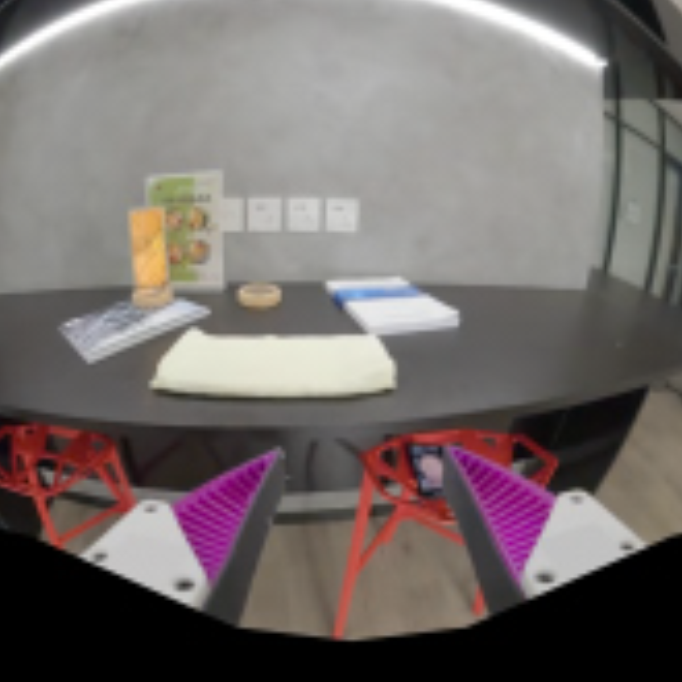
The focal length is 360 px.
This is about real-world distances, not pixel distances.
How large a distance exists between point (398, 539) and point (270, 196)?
130.9cm

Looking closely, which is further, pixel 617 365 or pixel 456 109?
pixel 456 109

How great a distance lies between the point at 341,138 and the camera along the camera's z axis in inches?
32.80

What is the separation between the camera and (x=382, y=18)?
68.8 centimetres

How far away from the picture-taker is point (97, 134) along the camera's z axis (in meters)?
0.696

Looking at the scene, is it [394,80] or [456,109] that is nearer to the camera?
[394,80]

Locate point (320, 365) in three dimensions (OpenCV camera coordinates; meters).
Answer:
(-0.031, 0.038, 0.545)

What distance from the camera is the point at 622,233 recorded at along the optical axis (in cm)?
233.5

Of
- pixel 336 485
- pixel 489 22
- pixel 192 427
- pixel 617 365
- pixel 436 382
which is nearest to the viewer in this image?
pixel 192 427

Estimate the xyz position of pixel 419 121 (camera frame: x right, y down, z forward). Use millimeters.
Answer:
(212, -593, 839)

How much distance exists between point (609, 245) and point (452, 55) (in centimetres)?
245.6

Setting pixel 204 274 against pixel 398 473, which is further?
pixel 204 274

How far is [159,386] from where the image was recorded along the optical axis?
47.2cm

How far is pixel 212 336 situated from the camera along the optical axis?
0.643m

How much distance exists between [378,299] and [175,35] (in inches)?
36.30

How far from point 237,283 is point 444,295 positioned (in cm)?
56.1

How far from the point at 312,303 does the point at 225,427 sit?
460 millimetres

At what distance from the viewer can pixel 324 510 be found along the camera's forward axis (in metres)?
1.395

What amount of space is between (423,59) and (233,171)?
61.7 cm

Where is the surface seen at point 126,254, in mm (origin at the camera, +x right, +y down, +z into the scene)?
(-602, -229, 859)

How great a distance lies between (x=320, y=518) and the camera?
4.522 ft

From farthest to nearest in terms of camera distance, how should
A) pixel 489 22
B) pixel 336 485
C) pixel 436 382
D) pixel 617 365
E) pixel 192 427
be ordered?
pixel 336 485 > pixel 489 22 > pixel 617 365 > pixel 436 382 > pixel 192 427

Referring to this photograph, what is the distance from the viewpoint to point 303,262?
95.6 cm
